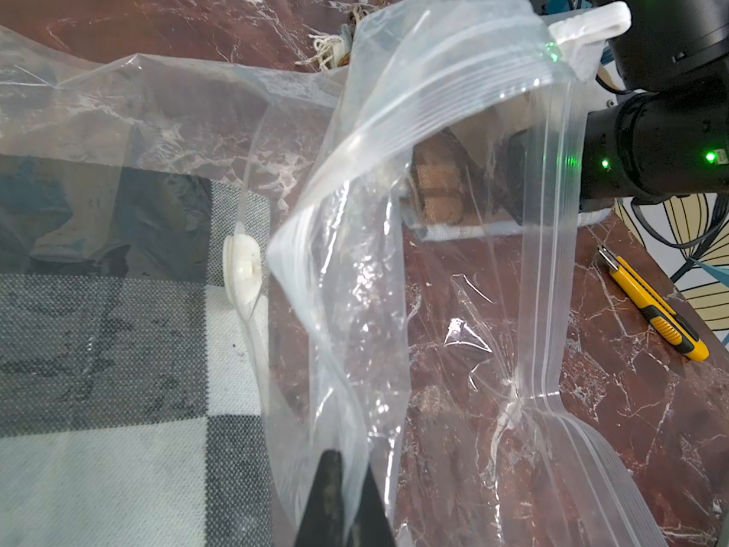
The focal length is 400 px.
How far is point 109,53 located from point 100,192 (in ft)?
0.492

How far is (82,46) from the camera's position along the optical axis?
316mm

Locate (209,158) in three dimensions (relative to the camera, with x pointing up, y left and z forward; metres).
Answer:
(0.089, 0.129, 0.314)

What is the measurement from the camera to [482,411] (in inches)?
13.14

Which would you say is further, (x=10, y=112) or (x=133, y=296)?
(x=10, y=112)

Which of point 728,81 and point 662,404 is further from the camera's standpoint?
point 662,404

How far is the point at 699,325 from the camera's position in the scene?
53.4cm

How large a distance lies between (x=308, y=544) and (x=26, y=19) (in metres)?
0.435

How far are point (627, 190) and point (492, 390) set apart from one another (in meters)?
0.177

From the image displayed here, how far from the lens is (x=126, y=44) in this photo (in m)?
0.336

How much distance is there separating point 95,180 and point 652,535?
500mm

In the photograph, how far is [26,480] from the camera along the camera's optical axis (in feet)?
0.626

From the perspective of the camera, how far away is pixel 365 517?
0.249ft

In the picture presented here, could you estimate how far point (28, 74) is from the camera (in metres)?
0.281

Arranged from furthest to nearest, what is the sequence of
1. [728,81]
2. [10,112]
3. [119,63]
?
[119,63] > [10,112] > [728,81]

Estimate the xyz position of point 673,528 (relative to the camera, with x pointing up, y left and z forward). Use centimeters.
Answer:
(-20.1, -26.0, 37.0)

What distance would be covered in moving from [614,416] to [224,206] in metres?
0.395

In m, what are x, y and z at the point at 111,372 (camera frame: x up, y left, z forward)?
(-0.051, 0.141, 0.218)

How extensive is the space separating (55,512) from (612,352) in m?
0.477

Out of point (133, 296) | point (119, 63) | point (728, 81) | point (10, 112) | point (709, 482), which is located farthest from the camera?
point (709, 482)

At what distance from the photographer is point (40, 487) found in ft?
0.631

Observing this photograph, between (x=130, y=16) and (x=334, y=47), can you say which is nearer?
(x=130, y=16)

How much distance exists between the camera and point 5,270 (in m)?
0.214
